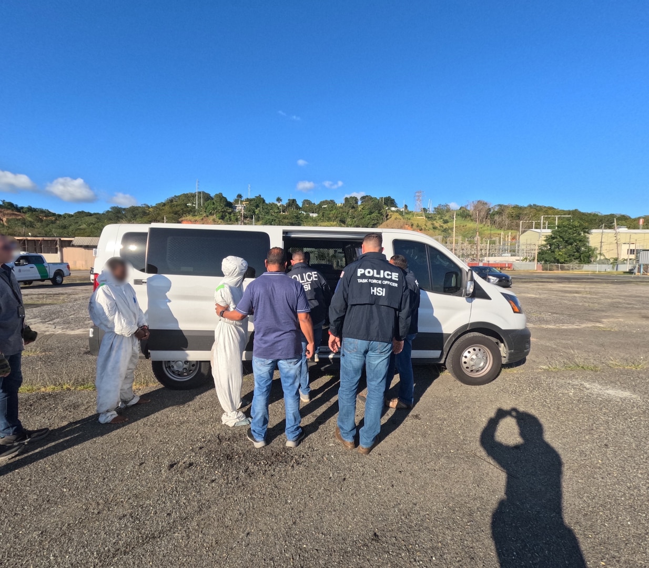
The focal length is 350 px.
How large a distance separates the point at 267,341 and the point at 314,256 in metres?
3.26

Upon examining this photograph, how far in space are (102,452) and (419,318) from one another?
12.1 ft

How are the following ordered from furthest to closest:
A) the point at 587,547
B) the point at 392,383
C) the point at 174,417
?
1. the point at 392,383
2. the point at 174,417
3. the point at 587,547

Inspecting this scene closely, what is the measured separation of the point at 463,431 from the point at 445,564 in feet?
5.55

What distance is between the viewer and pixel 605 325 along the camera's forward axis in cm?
923

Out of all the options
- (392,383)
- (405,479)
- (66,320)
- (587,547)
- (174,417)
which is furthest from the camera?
(66,320)

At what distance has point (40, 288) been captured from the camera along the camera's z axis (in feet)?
58.9

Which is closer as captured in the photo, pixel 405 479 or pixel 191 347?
pixel 405 479

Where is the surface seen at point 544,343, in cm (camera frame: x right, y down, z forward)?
(455, 124, 718)

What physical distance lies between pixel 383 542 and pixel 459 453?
1.31 meters

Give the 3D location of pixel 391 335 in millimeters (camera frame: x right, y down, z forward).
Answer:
(576, 444, 3000)

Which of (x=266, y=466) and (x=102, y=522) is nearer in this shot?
(x=102, y=522)

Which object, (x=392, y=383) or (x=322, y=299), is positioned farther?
(x=392, y=383)

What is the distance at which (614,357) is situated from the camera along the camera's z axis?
246 inches

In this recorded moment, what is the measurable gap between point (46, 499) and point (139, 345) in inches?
64.5

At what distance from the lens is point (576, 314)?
440 inches

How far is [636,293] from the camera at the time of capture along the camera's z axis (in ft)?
58.1

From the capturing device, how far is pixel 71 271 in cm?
3409

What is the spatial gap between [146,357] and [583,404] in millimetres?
5370

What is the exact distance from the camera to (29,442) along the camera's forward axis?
322 centimetres

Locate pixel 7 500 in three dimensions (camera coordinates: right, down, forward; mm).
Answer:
(-2298, 1573, 2512)

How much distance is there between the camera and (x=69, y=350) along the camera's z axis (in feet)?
21.0

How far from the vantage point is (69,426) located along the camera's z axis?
3.58m
